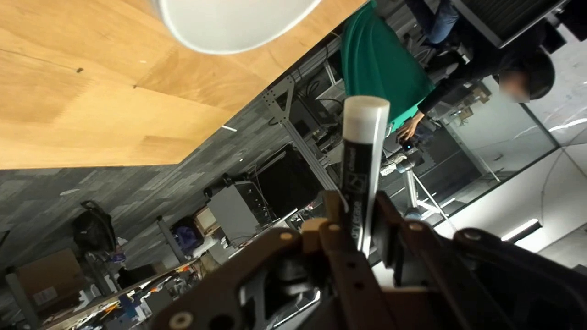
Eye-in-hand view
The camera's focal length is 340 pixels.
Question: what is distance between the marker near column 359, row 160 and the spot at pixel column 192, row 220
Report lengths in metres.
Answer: Looks like 4.40 metres.

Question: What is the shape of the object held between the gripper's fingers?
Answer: A slender cylinder.

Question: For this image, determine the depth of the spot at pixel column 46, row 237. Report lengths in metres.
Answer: 2.43 metres.

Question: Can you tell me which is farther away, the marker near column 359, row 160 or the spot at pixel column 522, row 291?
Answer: The marker near column 359, row 160, I'd say.

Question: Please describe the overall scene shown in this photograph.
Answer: The photograph shows a tilted view of a cluttered indoor workspace, with a dark gripper holding a black and white marker in the foreground. A light wooden surface with part of a white object on it occupies the upper left. Beyond it are a grey floor, assorted equipment, a green covering and a person wearing dark clothing.

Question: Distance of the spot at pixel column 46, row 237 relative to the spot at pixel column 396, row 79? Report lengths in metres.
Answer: That's roughly 2.68 metres.

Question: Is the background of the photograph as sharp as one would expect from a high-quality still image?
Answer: No, the background appears somewhat soft and blurred.

